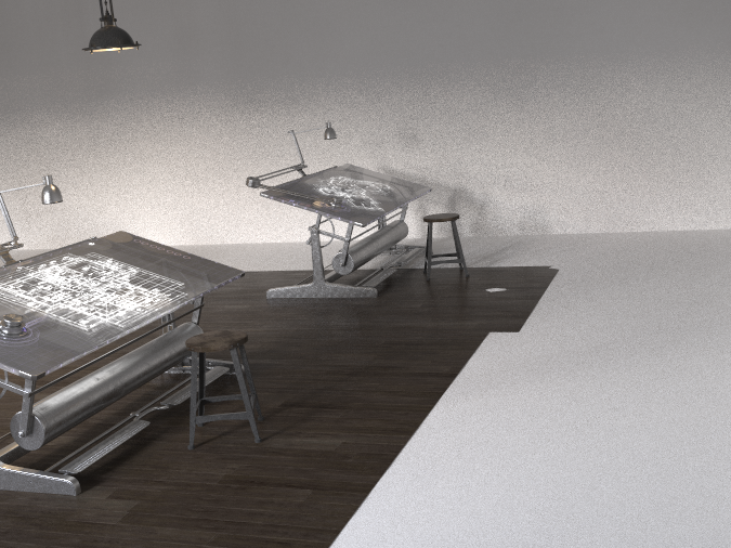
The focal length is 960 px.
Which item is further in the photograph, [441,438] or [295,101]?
[295,101]

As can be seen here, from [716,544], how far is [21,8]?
10.3m

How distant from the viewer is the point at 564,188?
969cm

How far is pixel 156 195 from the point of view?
1125 cm

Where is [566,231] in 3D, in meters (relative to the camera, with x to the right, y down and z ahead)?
(2.05, -0.44, 9.77)

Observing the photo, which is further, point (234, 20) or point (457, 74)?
point (234, 20)

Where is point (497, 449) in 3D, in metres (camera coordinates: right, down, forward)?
(0.62, 0.82, 4.49)

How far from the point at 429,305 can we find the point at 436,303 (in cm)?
8

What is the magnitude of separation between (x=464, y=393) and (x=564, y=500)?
1.43m

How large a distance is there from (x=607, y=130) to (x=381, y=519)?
646 centimetres

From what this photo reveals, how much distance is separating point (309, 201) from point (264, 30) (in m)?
3.35

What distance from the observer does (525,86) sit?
9.58 metres

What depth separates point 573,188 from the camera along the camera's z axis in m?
9.65

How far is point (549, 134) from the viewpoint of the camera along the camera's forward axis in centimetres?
962

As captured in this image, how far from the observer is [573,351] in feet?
19.3

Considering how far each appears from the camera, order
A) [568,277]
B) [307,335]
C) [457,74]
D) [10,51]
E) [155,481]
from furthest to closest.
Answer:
[10,51] → [457,74] → [568,277] → [307,335] → [155,481]

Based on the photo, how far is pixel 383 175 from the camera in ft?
30.9

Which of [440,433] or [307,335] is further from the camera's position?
[307,335]

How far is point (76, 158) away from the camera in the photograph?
37.7 ft

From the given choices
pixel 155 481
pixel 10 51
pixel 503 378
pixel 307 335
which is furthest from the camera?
pixel 10 51

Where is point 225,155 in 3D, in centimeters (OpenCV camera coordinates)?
(-158, -134, 1084)

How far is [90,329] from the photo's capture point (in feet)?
15.4

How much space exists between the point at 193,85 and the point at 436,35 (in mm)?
2872
